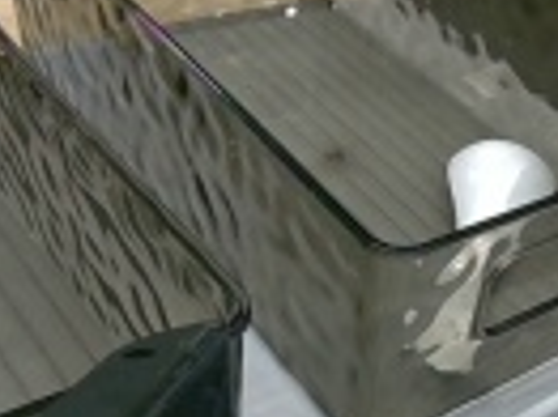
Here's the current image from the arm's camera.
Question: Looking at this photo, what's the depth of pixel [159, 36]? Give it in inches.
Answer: 11.5

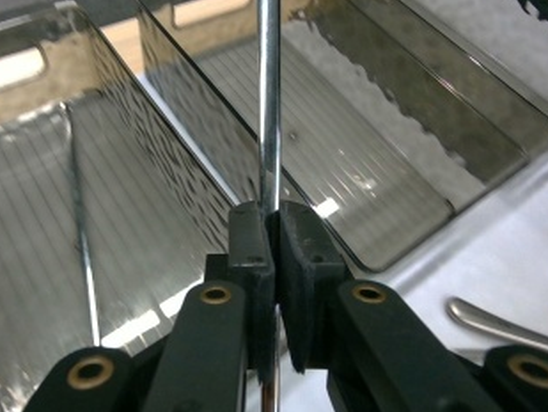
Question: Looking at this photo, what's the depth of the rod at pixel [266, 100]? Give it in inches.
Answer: 3.7

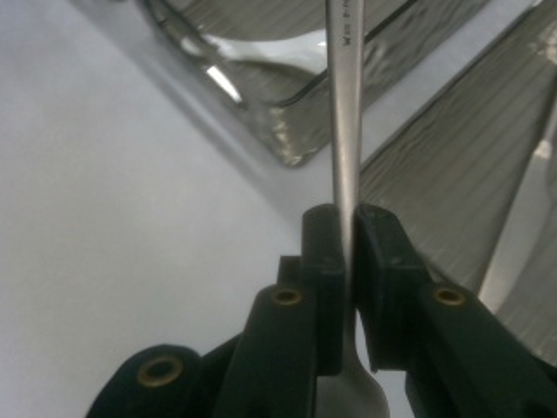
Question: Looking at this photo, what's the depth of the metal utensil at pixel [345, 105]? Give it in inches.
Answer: 3.5

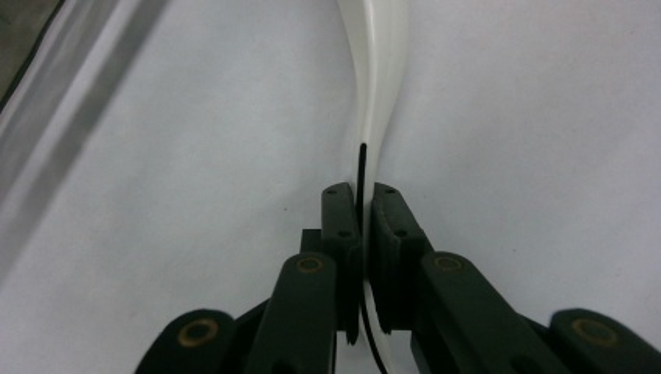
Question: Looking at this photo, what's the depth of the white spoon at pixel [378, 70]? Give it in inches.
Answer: 3.7

